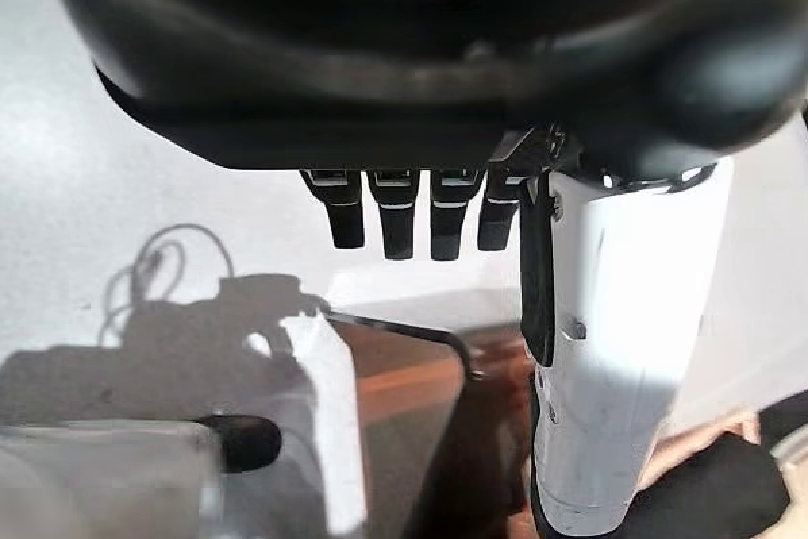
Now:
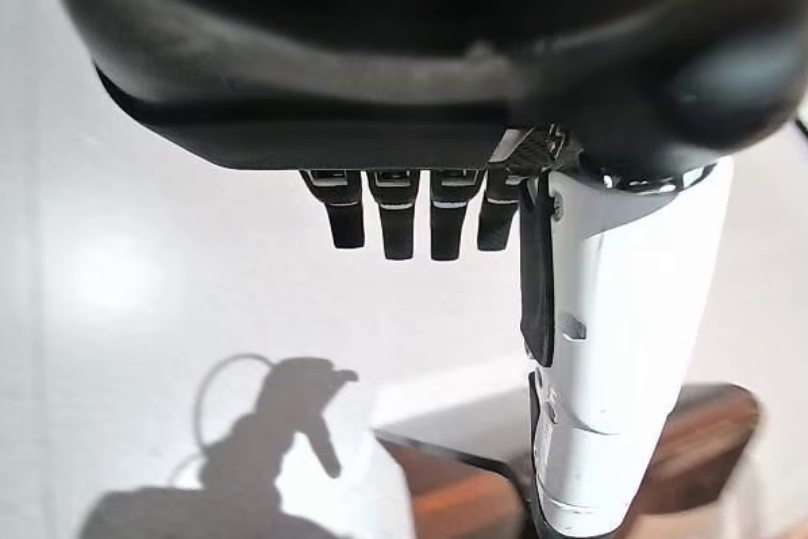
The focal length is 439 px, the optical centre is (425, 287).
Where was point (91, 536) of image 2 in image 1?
[17, 384]
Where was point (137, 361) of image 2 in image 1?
[63, 209]
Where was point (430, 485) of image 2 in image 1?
[376, 368]
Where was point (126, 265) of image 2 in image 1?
[46, 97]
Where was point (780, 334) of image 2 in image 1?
[725, 266]
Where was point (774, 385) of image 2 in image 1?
[709, 312]
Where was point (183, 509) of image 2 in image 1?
[118, 367]
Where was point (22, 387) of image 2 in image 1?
out of view
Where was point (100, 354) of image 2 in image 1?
[19, 196]
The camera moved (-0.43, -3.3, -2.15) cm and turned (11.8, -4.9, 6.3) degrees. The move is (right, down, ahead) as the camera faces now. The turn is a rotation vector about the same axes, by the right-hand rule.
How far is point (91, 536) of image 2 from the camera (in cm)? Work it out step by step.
Same point in image 1: (17, 384)
Lens distortion: small
Without the rotation = (17, 384) rotated by (-11.8, 4.9, -6.3) degrees = (72, 517)
Parallax in x = 72 - 91 = -19 px
Pixels from centre = 72 - 425 = -353 px
Depth = (focal length * move right - pixels from centre * move ahead) / parallax = (439 * (-0.43) - (-353) * (-2.15)) / (-19) = (-188.77 - 758.95) / (-19) = -947.72 / (-19) = 49.9 cm
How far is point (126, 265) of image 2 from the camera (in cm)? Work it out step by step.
Same point in image 1: (46, 97)
Lens distortion: small
Without the rotation = (46, 97) rotated by (-11.8, 4.9, -6.3) degrees = (113, 240)
Parallax in y = 240 - 265 = -25 px
Pixels from centre = 240 - 287 = -47 px
Depth = (focal length * move down - pixels from centre * move ahead) / parallax = (439 * (-3.3) - (-47) * (-2.15)) / (-25) = (-1448.7 - 101.05) / (-25) = -1549.75 / (-25) = 62.0 cm
